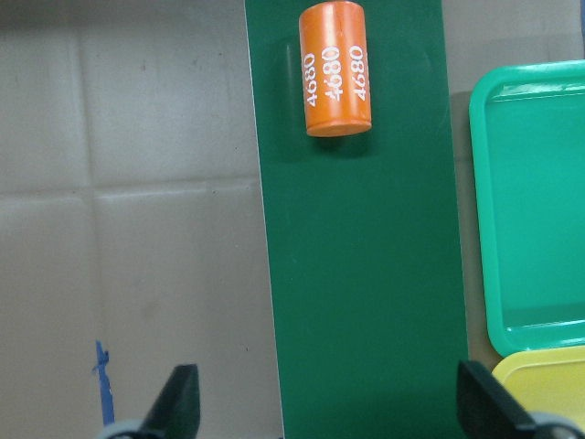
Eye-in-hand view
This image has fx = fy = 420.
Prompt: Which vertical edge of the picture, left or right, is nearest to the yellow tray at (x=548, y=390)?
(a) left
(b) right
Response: (b)

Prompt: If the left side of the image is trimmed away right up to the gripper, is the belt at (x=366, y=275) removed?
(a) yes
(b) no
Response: (b)

